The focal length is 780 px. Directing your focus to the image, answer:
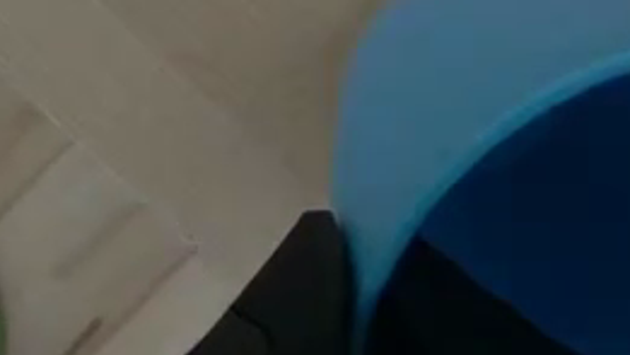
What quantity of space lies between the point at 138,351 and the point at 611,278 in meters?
0.24

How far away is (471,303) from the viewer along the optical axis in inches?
3.06

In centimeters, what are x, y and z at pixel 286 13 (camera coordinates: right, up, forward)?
(-0.7, 4.0, 18.7)

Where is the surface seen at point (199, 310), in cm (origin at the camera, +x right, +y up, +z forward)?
(-5.1, -5.8, 34.7)

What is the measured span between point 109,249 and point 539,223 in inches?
8.70

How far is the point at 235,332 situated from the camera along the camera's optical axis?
0.235ft

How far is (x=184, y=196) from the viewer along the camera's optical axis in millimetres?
191

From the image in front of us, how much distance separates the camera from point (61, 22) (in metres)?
0.18

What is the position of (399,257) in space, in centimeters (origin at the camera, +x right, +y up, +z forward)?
(0.9, -0.9, 8.8)

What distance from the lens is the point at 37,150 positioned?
32.5 centimetres

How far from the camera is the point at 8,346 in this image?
340 mm

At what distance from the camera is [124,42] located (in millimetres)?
183

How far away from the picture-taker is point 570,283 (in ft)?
0.51

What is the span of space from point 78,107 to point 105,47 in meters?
0.02

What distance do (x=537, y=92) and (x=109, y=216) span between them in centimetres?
27.9

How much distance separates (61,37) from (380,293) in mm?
126

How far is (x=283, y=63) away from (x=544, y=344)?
0.422ft

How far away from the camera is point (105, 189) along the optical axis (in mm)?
332
